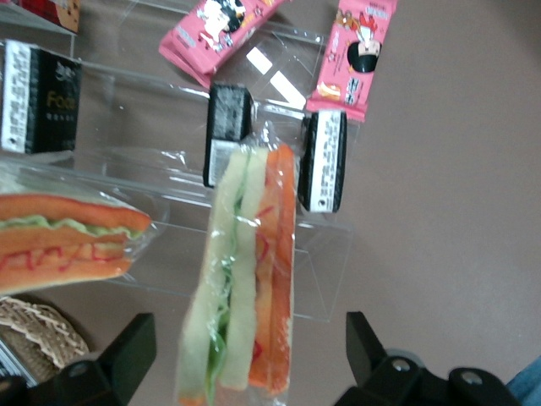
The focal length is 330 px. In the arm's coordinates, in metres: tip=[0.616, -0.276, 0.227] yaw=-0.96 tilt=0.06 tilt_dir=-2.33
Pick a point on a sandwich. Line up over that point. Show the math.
Sandwich: pixel (246, 280)
Going straight down, the gripper lands at: (254, 310)
Gap right in the picture ≈ -0.005 m
Gap up in the picture ≈ 0.011 m
Picture right, in the arm's axes = (cos(yaw), sin(yaw)) = (cos(-0.96), sin(-0.96)) = (0.574, -0.819)
Picture up, in the arm's axes = (-sin(yaw), cos(yaw)) = (0.819, 0.574)
Move = gap right × picture right + gap up × picture up = -0.005 × (0.574, -0.819) + 0.011 × (0.819, 0.574) = (0.006, 0.010) m
Target = tip + move = (0.616, -0.276) + (0.006, 0.010) = (0.622, -0.266) m
Distance to move = √(0.006² + 0.010²) = 0.012 m
Lined up to begin with (within 0.02 m)? 0.012 < 0.02, so yes
